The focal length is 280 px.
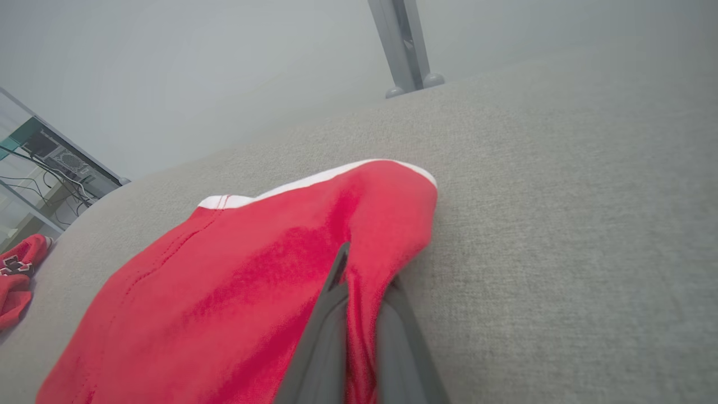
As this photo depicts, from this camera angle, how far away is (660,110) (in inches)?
5.51

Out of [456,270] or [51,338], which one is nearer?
[456,270]

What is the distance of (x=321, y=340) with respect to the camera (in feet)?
0.207

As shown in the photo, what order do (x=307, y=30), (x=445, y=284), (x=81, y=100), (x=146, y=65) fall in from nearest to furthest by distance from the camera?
(x=445, y=284) < (x=307, y=30) < (x=146, y=65) < (x=81, y=100)

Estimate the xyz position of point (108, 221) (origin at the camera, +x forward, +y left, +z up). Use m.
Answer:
(0.362, 0.335, 0.003)

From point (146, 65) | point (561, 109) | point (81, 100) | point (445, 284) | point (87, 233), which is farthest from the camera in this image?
point (81, 100)

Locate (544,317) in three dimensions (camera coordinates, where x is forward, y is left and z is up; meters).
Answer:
(0.101, -0.069, -0.035)

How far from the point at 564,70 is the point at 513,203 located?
0.136 metres

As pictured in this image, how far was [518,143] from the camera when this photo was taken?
0.162 metres

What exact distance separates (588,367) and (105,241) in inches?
17.14

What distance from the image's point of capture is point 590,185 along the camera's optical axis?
128mm

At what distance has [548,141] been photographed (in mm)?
155

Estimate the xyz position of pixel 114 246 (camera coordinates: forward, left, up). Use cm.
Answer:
(29.6, 26.7, -2.5)

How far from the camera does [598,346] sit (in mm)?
90

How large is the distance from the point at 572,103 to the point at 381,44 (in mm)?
405

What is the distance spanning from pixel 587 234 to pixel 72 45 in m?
0.930

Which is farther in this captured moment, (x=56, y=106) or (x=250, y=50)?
(x=56, y=106)

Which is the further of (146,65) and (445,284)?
(146,65)

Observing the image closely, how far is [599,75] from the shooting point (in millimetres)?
177

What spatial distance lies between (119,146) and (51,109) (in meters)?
0.183

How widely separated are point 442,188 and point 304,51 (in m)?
0.483

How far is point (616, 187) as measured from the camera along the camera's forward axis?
122 mm

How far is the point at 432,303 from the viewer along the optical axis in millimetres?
121
